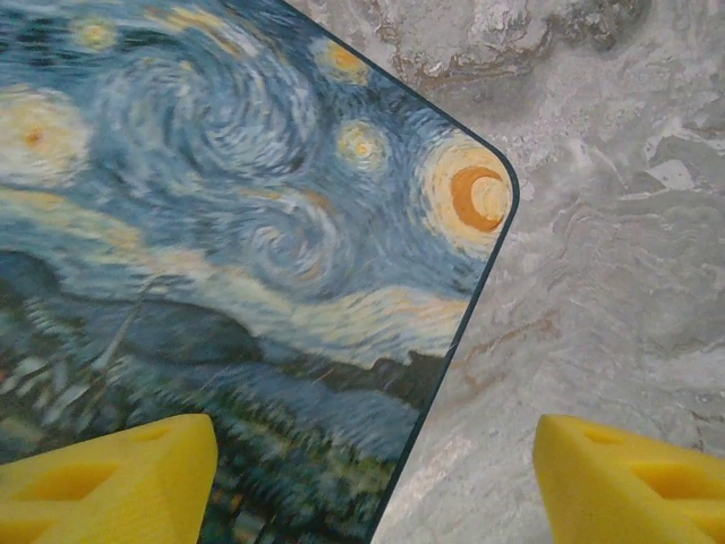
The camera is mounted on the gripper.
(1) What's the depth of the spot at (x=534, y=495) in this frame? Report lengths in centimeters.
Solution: roughly 20.3 cm
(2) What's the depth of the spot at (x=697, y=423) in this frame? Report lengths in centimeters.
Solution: roughly 23.9 cm
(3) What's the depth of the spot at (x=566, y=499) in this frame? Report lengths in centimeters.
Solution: roughly 7.9 cm
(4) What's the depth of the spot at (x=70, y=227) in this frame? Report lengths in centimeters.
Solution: roughly 9.7 cm
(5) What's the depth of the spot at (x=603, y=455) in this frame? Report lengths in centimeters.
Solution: roughly 7.1 cm
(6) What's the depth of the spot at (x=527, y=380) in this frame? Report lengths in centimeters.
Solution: roughly 21.2 cm
